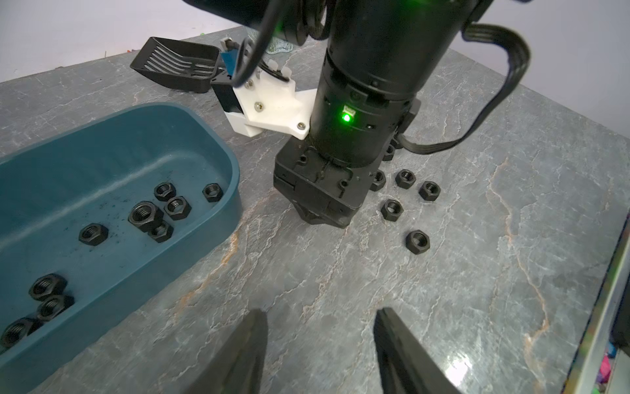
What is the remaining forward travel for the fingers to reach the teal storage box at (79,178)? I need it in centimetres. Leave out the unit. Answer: 14.3
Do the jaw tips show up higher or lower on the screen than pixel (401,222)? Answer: lower
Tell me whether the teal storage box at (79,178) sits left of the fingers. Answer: yes
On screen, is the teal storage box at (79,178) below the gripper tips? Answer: no
